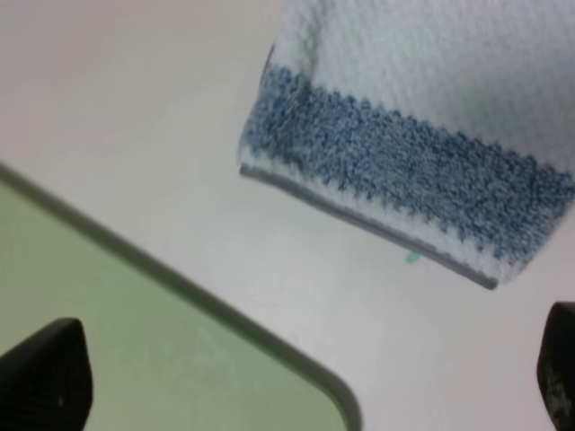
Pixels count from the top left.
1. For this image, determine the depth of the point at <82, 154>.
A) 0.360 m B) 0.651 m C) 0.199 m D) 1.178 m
A
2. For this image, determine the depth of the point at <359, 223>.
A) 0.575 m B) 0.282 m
B
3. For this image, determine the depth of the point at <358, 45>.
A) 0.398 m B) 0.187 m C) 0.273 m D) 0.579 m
C
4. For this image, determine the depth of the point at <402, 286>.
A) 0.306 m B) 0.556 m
A
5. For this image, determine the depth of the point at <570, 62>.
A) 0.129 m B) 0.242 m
B
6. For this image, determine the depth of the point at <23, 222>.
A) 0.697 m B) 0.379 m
B
